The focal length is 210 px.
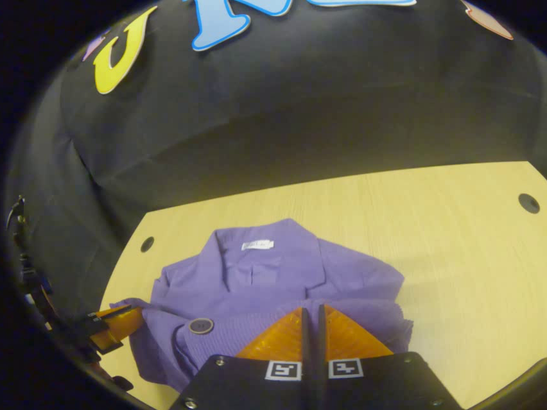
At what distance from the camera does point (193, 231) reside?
1.370 feet

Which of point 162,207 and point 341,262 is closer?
point 341,262

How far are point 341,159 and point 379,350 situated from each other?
35.3 centimetres

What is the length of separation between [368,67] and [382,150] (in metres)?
0.180

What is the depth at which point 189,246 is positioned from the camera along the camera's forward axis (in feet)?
1.269

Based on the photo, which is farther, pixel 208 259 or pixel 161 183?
pixel 161 183

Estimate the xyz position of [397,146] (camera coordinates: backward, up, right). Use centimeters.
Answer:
(-31.7, 12.9, 22.3)

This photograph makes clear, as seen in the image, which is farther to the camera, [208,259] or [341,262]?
[208,259]

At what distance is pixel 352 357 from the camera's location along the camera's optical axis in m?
0.062

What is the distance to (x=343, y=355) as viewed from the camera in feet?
0.214

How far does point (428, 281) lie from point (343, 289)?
0.108 meters

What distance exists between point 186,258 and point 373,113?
448 millimetres

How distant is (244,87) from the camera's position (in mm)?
276

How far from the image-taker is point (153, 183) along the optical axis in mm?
473

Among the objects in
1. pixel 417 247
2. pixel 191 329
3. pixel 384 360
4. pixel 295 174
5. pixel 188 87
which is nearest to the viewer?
pixel 384 360

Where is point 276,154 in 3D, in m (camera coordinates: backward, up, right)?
(-0.366, 0.104, 0.003)

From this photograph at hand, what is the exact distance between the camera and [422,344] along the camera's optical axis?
122mm

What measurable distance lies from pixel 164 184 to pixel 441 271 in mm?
586

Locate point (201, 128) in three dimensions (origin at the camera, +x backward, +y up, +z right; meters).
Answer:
(-0.340, 0.158, -0.138)

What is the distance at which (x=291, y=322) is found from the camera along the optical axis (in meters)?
0.107

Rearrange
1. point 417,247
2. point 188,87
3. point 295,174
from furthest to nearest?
point 295,174
point 188,87
point 417,247

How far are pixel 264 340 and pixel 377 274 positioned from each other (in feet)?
0.562

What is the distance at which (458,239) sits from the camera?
7.70 inches
